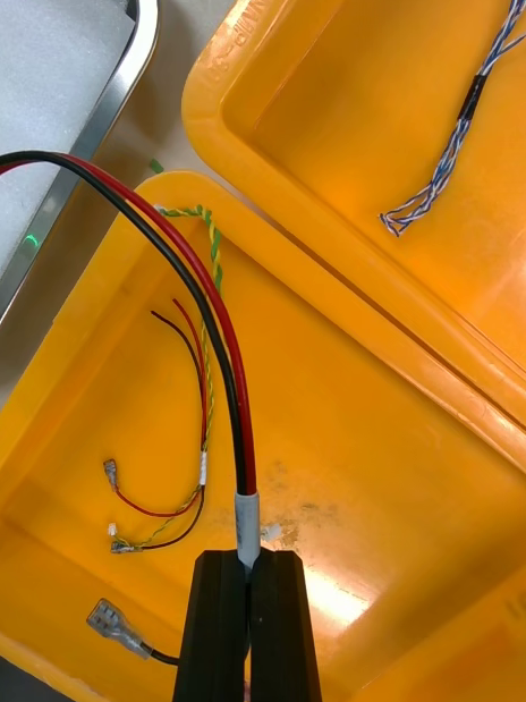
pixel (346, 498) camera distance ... 29.3 centimetres
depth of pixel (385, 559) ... 30.7 centimetres
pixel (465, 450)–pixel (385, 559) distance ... 9.6 centimetres
